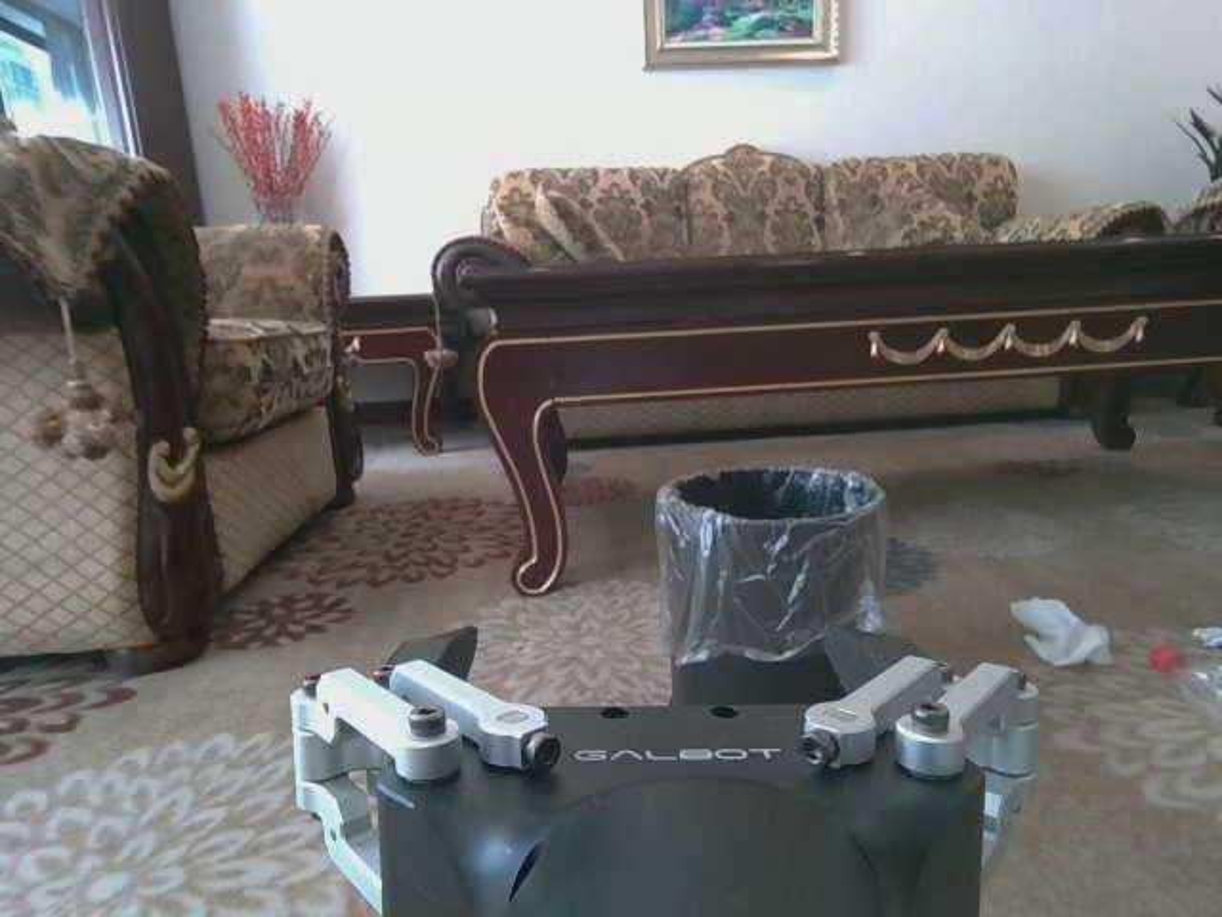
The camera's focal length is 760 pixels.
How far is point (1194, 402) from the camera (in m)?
2.525
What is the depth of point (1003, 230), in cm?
273.4
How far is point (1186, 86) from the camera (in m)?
3.113
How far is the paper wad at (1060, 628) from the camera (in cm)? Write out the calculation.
Actual span ≈ 8.4 cm
Endpoints: (1060, 600), (1060, 667)
Apparent span = 667 − 600 = 67 px
Distance = focal length × actual span / apparent span = 760 × 8.4 / 67 = 95.3 cm
